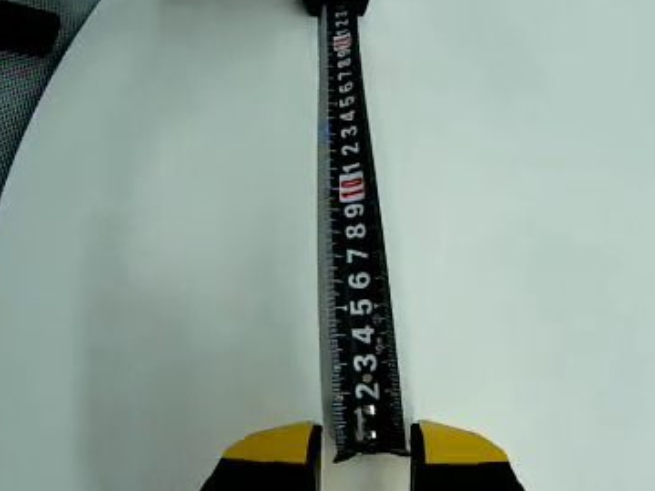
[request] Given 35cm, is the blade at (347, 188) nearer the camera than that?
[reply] Yep
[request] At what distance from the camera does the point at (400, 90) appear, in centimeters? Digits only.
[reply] 18.5
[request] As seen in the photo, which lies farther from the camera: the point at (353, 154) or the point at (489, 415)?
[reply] point at (353, 154)
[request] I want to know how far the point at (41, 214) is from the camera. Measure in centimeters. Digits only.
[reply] 17.2
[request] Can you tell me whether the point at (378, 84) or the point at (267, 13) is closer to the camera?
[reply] point at (378, 84)
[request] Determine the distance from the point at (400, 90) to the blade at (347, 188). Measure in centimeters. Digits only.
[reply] 6.9
